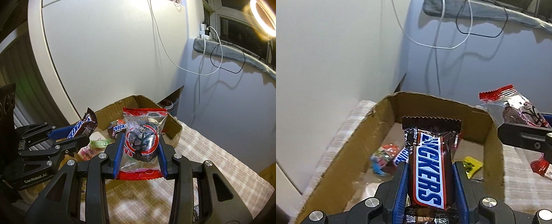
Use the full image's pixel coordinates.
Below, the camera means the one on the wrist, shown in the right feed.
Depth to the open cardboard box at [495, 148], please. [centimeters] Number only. 22.4
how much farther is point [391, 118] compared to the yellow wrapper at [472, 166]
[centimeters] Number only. 6.6
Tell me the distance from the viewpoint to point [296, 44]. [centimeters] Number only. 17.5
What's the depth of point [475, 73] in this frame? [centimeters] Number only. 70.2
